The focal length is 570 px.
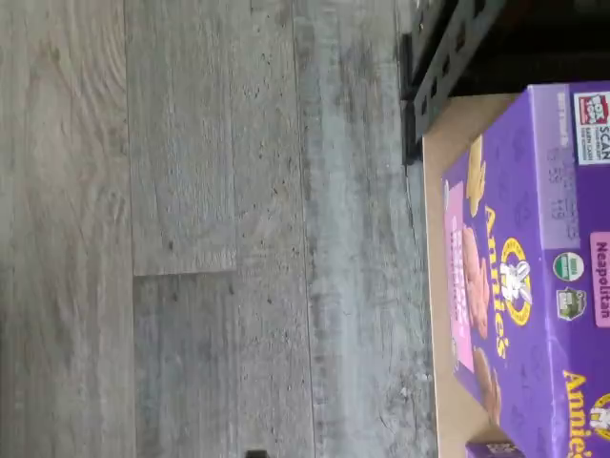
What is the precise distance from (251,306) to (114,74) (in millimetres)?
226

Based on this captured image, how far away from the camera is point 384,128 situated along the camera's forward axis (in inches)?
18.78

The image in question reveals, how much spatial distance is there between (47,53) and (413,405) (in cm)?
42.2

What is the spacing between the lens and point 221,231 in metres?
0.47

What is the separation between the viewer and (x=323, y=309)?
46.6 centimetres

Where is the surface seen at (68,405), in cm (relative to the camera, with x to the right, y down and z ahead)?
(-19.8, 13.3, 46.7)

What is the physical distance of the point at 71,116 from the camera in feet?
1.59

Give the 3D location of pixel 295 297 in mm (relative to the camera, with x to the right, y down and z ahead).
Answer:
(-14, 47, 467)

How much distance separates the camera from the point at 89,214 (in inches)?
18.84

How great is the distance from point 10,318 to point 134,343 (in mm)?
106

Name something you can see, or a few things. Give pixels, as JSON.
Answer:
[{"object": "tan board", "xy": [437, 191]}]

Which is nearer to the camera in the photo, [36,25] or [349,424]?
[349,424]

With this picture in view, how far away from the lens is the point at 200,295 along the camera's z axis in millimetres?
470

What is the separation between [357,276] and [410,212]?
68 millimetres

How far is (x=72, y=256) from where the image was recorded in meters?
0.48

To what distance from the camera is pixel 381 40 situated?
1.593ft
